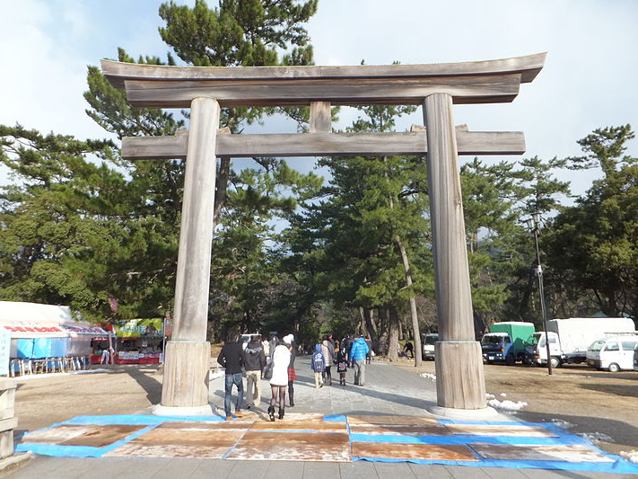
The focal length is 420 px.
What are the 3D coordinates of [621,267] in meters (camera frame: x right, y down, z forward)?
(19.94, 1.83, 28.02)

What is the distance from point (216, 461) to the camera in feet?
17.3

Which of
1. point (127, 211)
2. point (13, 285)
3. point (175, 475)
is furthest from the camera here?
point (13, 285)

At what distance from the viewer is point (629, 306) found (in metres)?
41.0

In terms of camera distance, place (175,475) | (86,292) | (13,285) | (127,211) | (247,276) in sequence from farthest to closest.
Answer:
(247,276), (13,285), (86,292), (127,211), (175,475)

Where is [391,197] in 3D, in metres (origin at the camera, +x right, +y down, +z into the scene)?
(4.24, -2.47, 24.57)

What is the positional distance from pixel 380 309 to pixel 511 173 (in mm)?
19806

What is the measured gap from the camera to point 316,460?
209 inches

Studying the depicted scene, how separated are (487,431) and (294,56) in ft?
45.6

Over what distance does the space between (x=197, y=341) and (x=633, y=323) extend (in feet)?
91.4

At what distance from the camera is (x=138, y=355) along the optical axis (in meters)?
27.3

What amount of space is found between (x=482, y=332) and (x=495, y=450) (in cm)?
4056

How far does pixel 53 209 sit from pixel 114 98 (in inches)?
716

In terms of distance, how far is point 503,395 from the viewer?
12128 mm

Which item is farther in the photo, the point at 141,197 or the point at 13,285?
the point at 13,285

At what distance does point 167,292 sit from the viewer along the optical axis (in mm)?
16467

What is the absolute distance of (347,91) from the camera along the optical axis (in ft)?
31.1

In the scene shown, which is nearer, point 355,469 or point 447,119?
point 355,469

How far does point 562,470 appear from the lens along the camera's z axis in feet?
17.0

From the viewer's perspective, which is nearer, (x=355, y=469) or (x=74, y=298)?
(x=355, y=469)

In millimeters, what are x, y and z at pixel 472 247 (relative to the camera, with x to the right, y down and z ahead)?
(15013, 787, 41345)

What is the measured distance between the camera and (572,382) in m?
16.1

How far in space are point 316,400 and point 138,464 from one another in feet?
18.2
